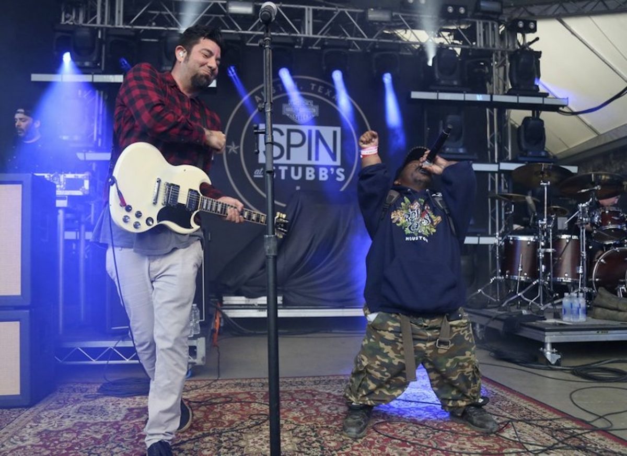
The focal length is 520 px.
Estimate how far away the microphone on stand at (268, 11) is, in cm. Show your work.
Opposite edges: (268, 1), (268, 24)
True size ≈ 8.0 cm
Size in the image = 24 - 1 = 23 px
Depth = focal length * true size / size in the image = 520 * 8.0 / 23 = 180.9 cm
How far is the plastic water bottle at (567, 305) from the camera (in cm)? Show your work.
Opposite edges: (566, 292), (566, 321)
True size ≈ 24.8 cm
Size in the image = 321 - 292 = 29 px
Depth = focal length * true size / size in the image = 520 * 24.8 / 29 = 444.7 cm
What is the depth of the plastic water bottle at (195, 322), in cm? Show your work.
Opposite edges: (195, 303), (192, 337)
True size ≈ 24.6 cm
Size in the image = sqrt((195 - 192)^2 + (337 - 303)^2) = 34 px
Depth = focal length * true size / size in the image = 520 * 24.6 / 34 = 376.2 cm
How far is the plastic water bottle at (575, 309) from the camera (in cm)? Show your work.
Opposite edges: (574, 292), (574, 321)
True size ≈ 24.9 cm
Size in the image = 321 - 292 = 29 px
Depth = focal length * true size / size in the image = 520 * 24.9 / 29 = 446.5 cm
